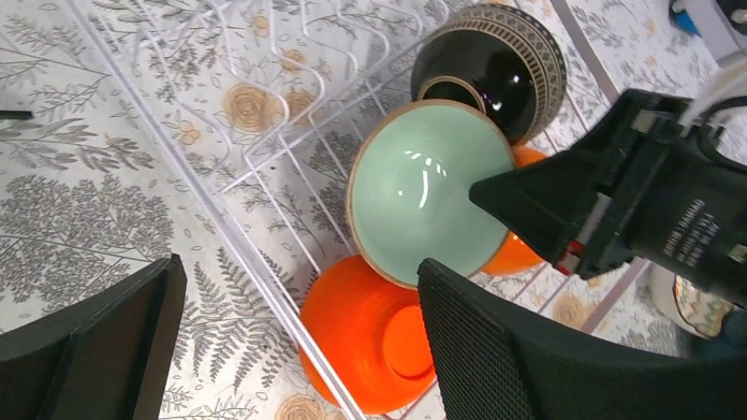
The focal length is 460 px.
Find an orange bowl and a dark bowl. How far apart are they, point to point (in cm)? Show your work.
Orange bowl: pixel (361, 315), depth ~ 29.1 cm
Dark bowl: pixel (491, 62), depth ~ 30.4 cm
Gap across the image ~ 18.5 cm
Depth gap = 30.4 - 29.1 = 1.3 cm
Total distance = sqrt(gap across the image**2 + depth gap**2) = sqrt(18.5**2 + 1.3**2) = 18.5 cm
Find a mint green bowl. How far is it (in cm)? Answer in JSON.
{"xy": [437, 148], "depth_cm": 30.5}
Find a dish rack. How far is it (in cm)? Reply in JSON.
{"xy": [351, 0], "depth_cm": 40.2}
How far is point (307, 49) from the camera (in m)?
0.379
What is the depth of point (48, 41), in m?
0.306
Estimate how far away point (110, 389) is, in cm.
9.3
